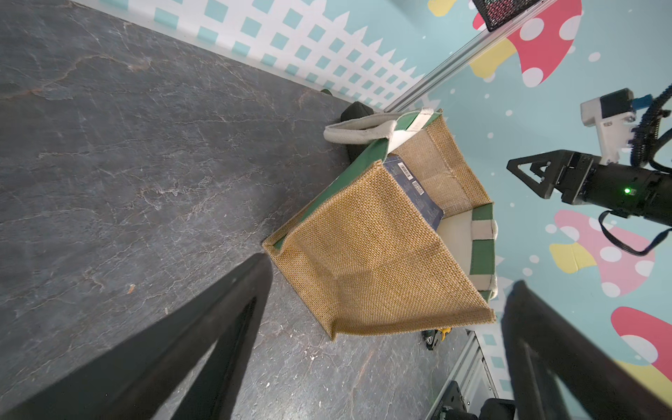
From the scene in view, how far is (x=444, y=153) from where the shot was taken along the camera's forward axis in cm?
41.6

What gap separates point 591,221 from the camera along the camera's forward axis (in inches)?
22.43

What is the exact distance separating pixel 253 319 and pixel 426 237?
0.164m

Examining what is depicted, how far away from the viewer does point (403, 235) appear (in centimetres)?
21.7

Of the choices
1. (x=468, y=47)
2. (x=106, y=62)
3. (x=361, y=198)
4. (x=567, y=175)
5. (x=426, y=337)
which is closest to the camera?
(x=361, y=198)

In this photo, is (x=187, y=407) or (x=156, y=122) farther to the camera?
(x=156, y=122)

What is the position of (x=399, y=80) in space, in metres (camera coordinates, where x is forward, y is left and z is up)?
(0.690, -0.185, 0.335)

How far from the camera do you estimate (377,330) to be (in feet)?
0.946

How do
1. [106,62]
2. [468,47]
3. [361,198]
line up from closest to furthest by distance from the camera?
[361,198] → [106,62] → [468,47]

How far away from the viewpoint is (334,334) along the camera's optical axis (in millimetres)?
354

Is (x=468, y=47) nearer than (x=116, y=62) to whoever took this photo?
No

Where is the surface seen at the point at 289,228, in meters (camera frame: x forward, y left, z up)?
(0.324, 0.064, -0.033)

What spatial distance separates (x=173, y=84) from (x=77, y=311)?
10.68 inches

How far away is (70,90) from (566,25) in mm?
925

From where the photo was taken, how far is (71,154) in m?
0.225

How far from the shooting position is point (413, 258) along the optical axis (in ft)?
0.732

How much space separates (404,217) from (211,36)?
0.409 meters

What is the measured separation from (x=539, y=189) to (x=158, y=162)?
533mm

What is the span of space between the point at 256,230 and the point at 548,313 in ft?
1.032

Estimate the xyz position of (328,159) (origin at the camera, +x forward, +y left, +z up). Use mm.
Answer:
(517, 17, 90)

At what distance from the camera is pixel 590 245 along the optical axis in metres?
0.576

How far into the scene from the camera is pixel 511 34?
61.6cm
